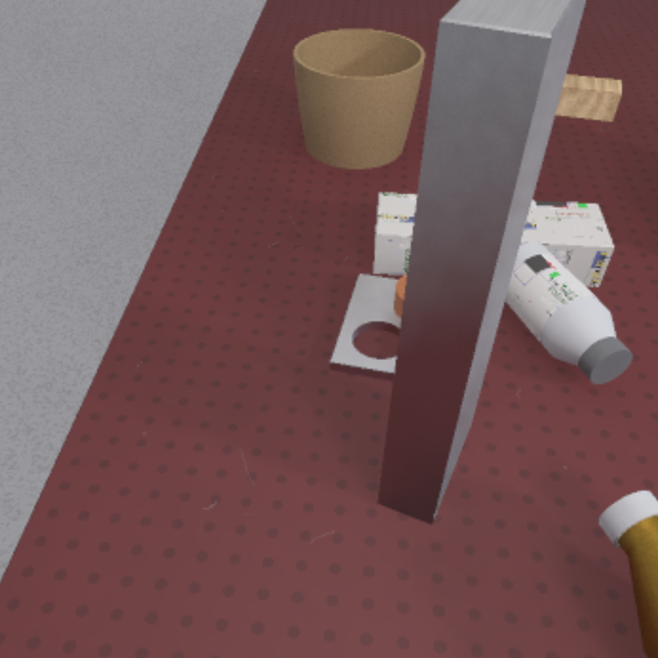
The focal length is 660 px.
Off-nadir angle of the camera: 48 degrees
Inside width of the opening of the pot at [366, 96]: 116mm
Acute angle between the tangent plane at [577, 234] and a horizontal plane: 1 degree
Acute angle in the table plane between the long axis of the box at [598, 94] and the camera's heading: 76 degrees
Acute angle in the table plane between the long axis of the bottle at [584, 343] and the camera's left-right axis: 70 degrees
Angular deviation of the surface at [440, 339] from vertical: 0 degrees
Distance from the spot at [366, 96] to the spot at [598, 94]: 288mm
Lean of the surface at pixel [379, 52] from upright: 5 degrees
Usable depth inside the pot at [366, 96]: 88mm
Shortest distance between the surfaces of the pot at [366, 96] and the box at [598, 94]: 169mm
